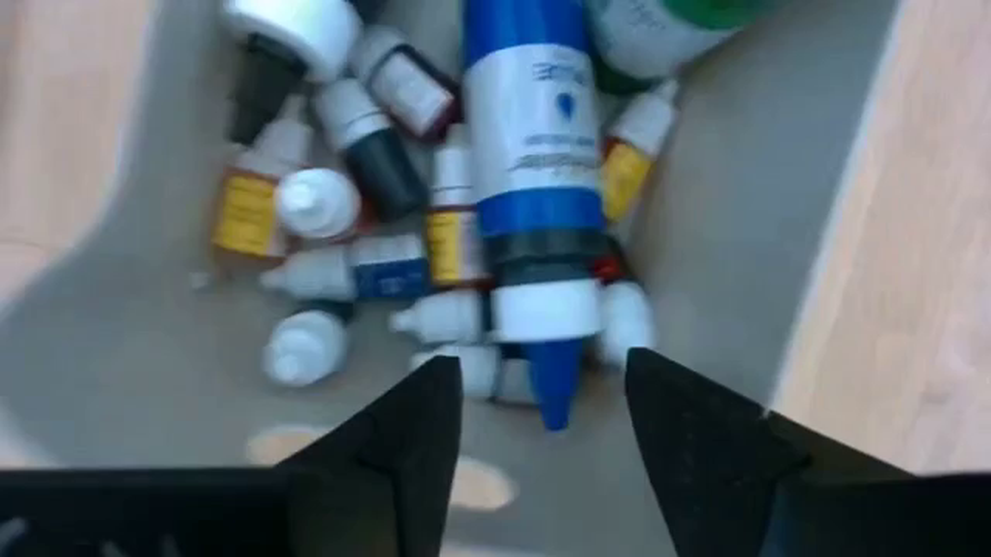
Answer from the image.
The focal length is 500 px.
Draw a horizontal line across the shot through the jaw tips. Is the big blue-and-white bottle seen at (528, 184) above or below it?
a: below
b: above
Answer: b: above
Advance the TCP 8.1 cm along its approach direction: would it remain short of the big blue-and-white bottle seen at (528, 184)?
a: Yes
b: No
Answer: b: No
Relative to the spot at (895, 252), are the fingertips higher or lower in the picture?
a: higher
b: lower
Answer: b: lower
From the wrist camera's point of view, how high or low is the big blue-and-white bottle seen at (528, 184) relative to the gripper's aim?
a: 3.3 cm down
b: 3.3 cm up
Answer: b: 3.3 cm up
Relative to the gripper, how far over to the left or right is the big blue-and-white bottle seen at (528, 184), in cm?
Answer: 0.3 cm to the left
